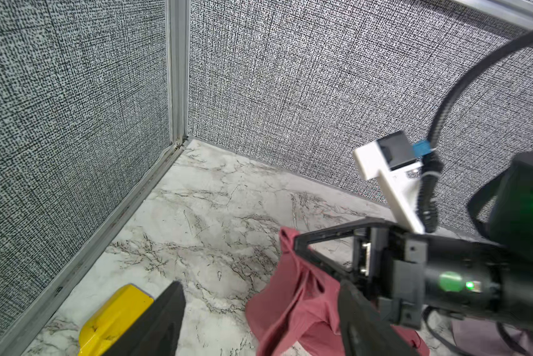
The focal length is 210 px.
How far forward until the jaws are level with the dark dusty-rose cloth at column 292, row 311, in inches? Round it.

The fingertips would draw even with the dark dusty-rose cloth at column 292, row 311 after a forward move of 3in.

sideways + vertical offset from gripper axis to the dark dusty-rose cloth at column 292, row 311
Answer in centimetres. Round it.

Aligning the claw with the dark dusty-rose cloth at column 292, row 311 in the end effector's frame takes 4cm right and 14cm down.

